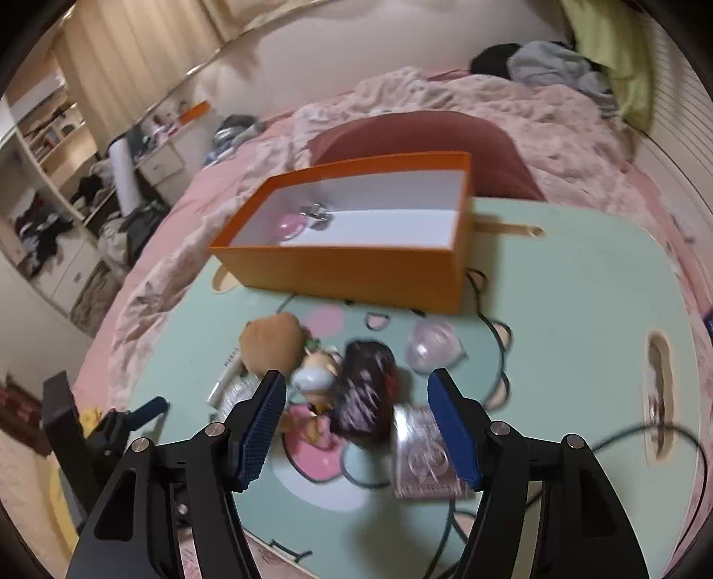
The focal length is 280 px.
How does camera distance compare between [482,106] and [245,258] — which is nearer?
[245,258]

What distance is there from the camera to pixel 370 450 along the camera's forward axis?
154mm

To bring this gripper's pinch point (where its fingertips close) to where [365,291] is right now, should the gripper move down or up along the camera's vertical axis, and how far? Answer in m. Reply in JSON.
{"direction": "up", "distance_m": 0.046}

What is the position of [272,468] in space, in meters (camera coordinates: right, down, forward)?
(-0.059, 0.116, 0.163)

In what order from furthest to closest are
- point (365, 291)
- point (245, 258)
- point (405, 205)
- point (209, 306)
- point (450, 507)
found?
point (209, 306), point (405, 205), point (245, 258), point (365, 291), point (450, 507)

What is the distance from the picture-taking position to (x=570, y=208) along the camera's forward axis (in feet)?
0.68

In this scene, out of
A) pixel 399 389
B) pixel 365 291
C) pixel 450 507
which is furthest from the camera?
pixel 365 291

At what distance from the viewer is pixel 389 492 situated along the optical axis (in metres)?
0.13

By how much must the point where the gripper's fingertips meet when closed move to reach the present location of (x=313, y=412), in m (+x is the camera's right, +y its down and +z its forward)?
(-0.030, 0.037, 0.047)

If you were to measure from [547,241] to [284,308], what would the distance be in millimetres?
250

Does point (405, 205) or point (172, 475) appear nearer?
point (172, 475)

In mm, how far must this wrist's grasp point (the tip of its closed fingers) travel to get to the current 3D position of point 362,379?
15

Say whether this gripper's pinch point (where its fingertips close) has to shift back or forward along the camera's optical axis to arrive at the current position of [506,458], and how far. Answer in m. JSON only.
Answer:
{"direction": "back", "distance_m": 0.070}

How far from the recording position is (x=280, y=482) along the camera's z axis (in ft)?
0.51

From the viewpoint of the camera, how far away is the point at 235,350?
242 millimetres

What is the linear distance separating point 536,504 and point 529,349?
0.10 meters

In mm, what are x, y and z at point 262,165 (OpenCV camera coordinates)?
(-237, -354, 607)

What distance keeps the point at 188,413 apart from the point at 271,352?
125 mm

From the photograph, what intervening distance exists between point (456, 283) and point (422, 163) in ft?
0.41

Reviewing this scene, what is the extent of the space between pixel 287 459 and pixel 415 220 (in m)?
0.24

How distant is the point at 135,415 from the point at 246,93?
1547 mm

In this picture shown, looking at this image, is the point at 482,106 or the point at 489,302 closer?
the point at 489,302

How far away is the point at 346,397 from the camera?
14.0 cm

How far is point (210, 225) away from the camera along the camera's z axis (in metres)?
0.46

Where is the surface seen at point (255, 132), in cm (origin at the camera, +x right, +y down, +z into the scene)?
(-51.0, -87.2, 113.4)

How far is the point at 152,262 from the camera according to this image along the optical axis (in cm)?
77.2

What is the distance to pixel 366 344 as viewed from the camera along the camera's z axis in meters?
0.16
